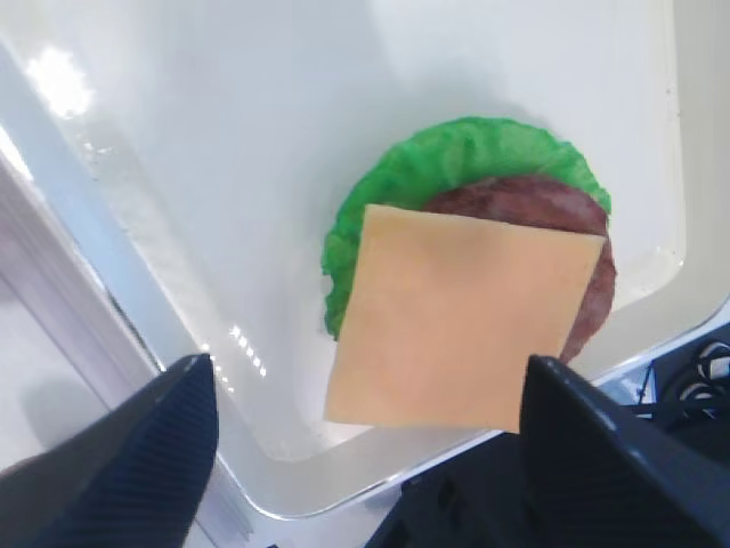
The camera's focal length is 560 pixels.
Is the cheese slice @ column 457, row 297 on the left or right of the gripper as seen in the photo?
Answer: Right.
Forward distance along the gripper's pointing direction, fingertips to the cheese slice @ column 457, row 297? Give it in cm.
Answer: 6.2 centimeters.
